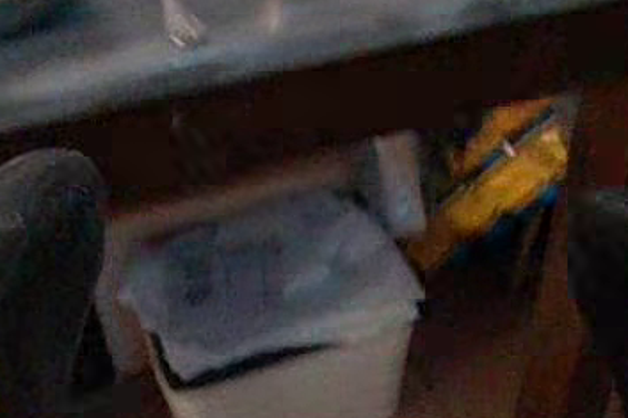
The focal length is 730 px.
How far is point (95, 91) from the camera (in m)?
0.331
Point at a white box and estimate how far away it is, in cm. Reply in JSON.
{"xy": [301, 404], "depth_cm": 89.4}
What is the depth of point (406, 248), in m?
1.030
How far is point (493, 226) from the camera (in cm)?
95.9
